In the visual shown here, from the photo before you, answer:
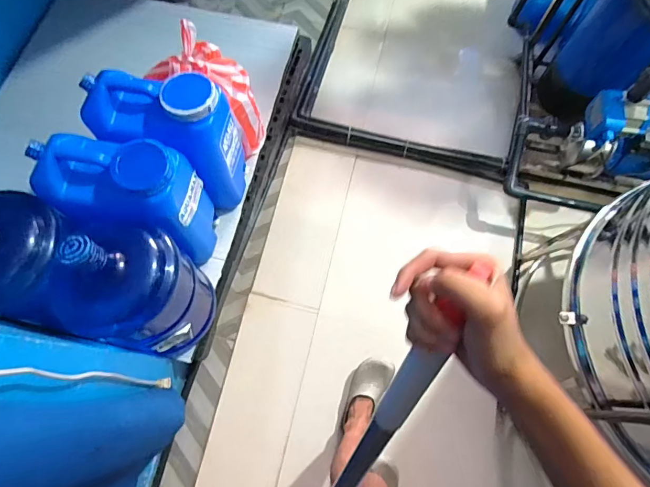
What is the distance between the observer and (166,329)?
0.895 metres

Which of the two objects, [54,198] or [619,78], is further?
[619,78]

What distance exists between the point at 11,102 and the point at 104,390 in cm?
112.4

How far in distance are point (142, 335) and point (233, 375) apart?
0.403 metres

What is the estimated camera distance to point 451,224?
1.399 meters

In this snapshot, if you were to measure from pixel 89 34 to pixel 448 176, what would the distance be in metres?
1.381

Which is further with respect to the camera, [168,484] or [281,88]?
[281,88]

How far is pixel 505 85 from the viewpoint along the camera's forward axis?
1.610 m

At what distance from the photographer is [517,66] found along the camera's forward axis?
1.547 metres

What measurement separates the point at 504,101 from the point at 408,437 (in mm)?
1295

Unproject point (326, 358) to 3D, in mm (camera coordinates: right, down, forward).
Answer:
(4, 365, 1282)

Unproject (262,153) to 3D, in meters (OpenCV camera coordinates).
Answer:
(-0.196, -0.283, 1.283)

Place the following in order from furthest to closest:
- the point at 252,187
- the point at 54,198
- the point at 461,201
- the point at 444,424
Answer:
the point at 461,201 → the point at 252,187 → the point at 444,424 → the point at 54,198

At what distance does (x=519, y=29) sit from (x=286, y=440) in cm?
164.1

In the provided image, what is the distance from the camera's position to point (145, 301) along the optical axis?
2.603 ft

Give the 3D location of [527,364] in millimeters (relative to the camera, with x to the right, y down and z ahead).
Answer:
(138, 83, 278)

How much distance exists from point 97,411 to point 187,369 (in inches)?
16.42

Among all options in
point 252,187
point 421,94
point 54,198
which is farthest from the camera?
point 421,94

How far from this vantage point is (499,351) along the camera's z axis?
0.266m

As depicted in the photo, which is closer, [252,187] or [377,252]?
[252,187]

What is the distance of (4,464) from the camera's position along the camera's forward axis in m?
0.572

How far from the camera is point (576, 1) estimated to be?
1292 millimetres

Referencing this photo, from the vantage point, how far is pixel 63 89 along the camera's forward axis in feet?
4.810
